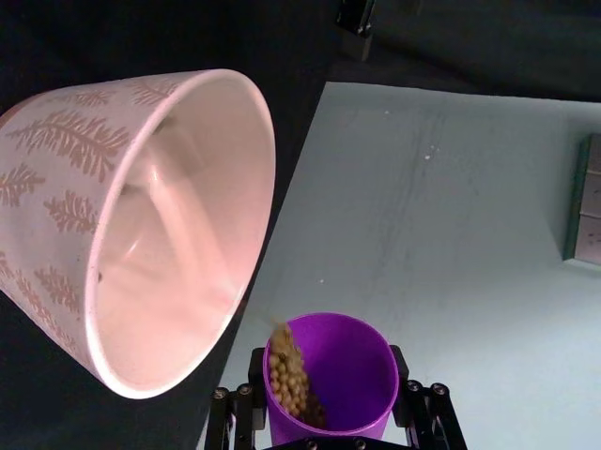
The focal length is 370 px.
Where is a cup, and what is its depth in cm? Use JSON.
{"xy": [136, 180], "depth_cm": 19.6}
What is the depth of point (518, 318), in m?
0.68
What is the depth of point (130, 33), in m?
0.19
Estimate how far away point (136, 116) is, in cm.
10.0
